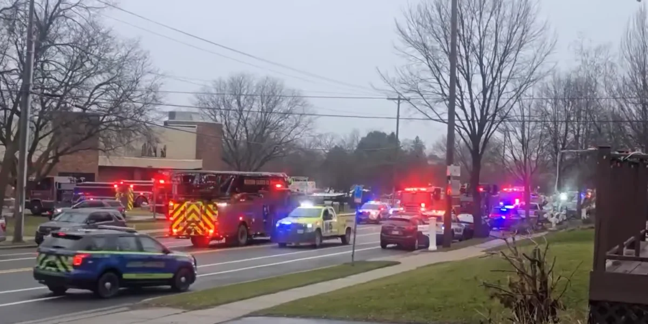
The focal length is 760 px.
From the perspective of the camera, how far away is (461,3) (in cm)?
3325

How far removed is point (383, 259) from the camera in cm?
2658

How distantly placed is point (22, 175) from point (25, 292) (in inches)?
540

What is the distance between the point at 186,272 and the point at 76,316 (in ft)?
15.5

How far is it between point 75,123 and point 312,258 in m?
19.8

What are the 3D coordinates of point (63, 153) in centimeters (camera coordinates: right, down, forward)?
(-1491, -51, 4356)

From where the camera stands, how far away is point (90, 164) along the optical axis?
7338 cm

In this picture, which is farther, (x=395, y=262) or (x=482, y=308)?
(x=395, y=262)

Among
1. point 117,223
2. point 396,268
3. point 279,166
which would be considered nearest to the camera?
point 396,268

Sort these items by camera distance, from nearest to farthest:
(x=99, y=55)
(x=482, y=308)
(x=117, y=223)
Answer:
(x=482, y=308), (x=117, y=223), (x=99, y=55)

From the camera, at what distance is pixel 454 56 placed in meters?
29.1

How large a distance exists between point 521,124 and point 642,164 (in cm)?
3556

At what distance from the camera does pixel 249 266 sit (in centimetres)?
2403

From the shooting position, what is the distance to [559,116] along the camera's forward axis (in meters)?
39.1

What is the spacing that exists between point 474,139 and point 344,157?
122 ft

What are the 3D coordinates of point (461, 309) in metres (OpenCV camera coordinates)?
(2.17, 2.33, 11.99)

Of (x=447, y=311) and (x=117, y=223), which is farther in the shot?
(x=117, y=223)

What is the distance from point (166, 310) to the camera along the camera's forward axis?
14398mm

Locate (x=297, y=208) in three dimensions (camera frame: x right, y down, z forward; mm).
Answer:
(-1167, 2015, 33219)

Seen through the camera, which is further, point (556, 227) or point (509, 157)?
point (509, 157)

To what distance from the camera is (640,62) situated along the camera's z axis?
2862 centimetres

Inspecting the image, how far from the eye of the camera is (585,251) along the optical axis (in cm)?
1834

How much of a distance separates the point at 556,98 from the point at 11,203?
37.1 meters
